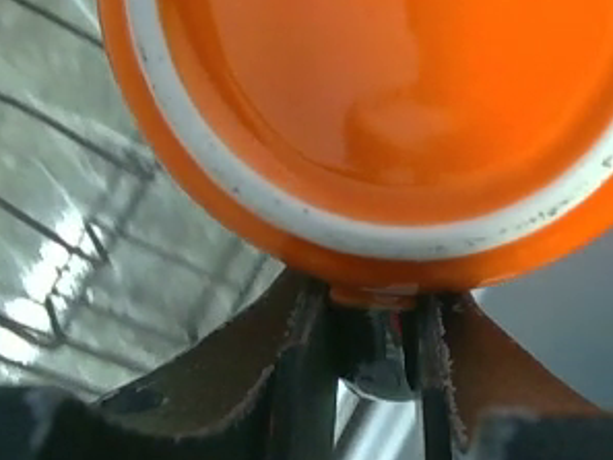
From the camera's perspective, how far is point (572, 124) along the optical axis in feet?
0.320

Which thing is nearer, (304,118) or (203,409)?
(203,409)

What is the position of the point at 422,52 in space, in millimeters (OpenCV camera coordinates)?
(15, -23, 101)

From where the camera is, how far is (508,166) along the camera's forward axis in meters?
0.100

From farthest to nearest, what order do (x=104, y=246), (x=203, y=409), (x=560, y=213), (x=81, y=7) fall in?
1. (x=104, y=246)
2. (x=81, y=7)
3. (x=560, y=213)
4. (x=203, y=409)

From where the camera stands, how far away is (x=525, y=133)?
9.9cm

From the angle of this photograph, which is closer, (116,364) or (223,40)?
(223,40)

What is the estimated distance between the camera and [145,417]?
7.2 centimetres

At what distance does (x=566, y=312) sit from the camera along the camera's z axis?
1.544 feet

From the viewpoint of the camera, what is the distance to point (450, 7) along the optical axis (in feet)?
0.323

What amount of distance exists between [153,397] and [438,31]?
0.054 meters

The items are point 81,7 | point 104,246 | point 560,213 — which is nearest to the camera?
point 560,213

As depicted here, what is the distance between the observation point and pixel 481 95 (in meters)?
0.100

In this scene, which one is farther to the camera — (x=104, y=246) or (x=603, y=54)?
(x=104, y=246)

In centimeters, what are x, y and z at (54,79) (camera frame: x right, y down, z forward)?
(-9.9, -6.1, 33.4)

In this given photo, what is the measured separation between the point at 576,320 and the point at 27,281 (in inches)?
12.01

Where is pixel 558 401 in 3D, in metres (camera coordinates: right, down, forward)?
(0.024, 0.017, 0.077)

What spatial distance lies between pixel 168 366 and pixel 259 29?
1.68 inches

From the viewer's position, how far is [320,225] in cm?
10.3

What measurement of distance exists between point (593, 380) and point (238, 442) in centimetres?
47.2

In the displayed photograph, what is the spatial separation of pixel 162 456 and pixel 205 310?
337 mm

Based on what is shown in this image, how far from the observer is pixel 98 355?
0.366 metres
